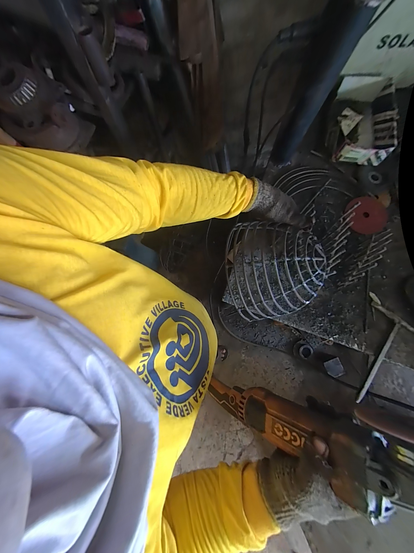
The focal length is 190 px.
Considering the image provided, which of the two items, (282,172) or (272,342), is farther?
(272,342)

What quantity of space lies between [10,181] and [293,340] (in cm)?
140.7

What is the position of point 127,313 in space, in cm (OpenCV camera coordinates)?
(-9.1, 4.2, 22.0)

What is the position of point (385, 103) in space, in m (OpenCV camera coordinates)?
(0.485, -0.468, 0.520)

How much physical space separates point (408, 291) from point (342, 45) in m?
0.493

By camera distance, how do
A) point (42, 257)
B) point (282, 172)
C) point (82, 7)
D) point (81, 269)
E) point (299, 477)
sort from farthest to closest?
point (82, 7) > point (282, 172) > point (299, 477) > point (81, 269) > point (42, 257)

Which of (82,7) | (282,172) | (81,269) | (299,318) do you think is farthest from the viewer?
(82,7)

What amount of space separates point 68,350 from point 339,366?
4.615ft

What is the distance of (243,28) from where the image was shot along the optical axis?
0.690m

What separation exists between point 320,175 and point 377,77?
0.301m

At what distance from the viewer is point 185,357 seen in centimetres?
30.2

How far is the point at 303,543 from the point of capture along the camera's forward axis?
40.84 inches

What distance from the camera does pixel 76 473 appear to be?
4.84 inches

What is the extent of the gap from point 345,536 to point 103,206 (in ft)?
4.767

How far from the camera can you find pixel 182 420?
0.246 meters

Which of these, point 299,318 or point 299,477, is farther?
point 299,318

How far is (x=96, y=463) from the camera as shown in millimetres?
129

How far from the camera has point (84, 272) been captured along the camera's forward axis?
0.615ft

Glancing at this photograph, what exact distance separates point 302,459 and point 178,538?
0.672 ft

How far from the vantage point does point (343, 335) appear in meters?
0.443

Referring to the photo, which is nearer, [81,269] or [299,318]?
[81,269]

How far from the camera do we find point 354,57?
1.575ft

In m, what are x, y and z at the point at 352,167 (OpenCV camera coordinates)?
(0.407, -0.304, 0.536)
